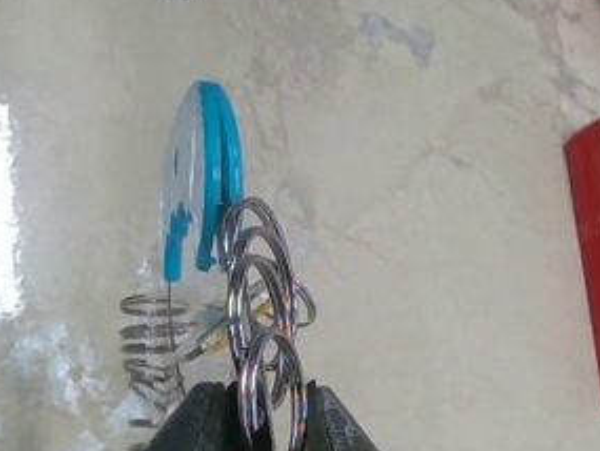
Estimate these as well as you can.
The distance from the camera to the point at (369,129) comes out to 20.1 in.
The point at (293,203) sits 18.4 in from the camera.
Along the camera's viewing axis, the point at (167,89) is 17.9 in out.
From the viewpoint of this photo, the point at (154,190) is 16.9 in away.
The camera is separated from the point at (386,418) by 17.6 in.
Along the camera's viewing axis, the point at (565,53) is 24.3 in out.
